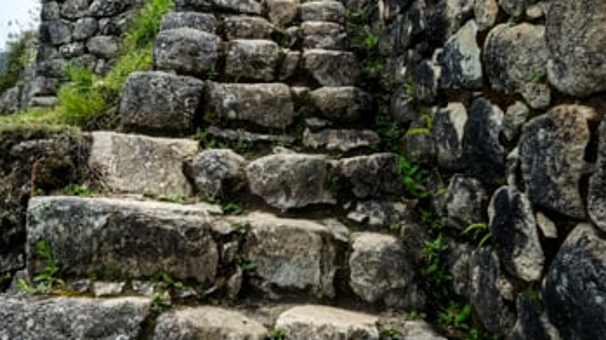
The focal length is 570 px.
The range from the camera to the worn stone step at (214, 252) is 1.40m.
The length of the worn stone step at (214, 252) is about 0.95m.
